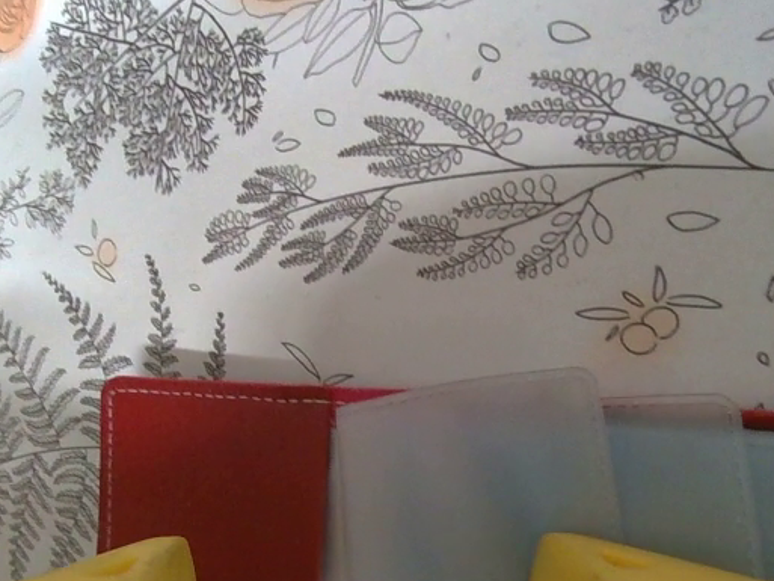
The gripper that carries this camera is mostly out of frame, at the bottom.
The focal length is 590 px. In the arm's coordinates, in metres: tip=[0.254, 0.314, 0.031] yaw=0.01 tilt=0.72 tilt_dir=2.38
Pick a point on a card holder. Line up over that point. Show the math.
Card holder: pixel (225, 476)
Spot straight below the gripper: (396, 547)
Error right in the picture ≈ -0.039 m
Error up in the picture ≈ 0.008 m
Picture right, in the arm's axes = (cos(yaw), sin(yaw)) = (cos(0.01), sin(0.01)) = (1.000, 0.010)
Picture up, in the arm's axes = (-sin(yaw), cos(yaw)) = (-0.010, 1.000)
Move = error right * picture right + error up * picture up = -0.039 * (1.000, 0.010) + 0.008 * (-0.010, 1.000) = (-0.039, 0.008) m
Target = tip + move = (0.254, 0.314) + (-0.039, 0.008) = (0.215, 0.322) m
Length of the move = sqrt((-0.039)^2 + 0.008^2) = 0.040 m
Lined up before the move (within 0.02 m)? 0.040 >= 0.02, so no
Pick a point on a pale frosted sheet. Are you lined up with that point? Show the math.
Pale frosted sheet: pixel (480, 534)
Spot straight below the gripper: (396, 547)
Error right in the picture ≈ 0.014 m
Error up in the picture ≈ 0.003 m
Picture right, in the arm's axes = (cos(yaw), sin(yaw)) = (cos(0.01), sin(0.01)) = (1.000, 0.010)
Picture up, in the arm's axes = (-sin(yaw), cos(yaw)) = (-0.010, 1.000)
Move = error right * picture right + error up * picture up = 0.014 * (1.000, 0.010) + 0.003 * (-0.010, 1.000) = (0.014, 0.003) m
Target = tip + move = (0.254, 0.314) + (0.014, 0.003) = (0.268, 0.317) m
Length of the move = sqrt(0.014^2 + 0.003^2) = 0.014 m
Lined up (within 0.02 m)? 0.014 < 0.02, so yes
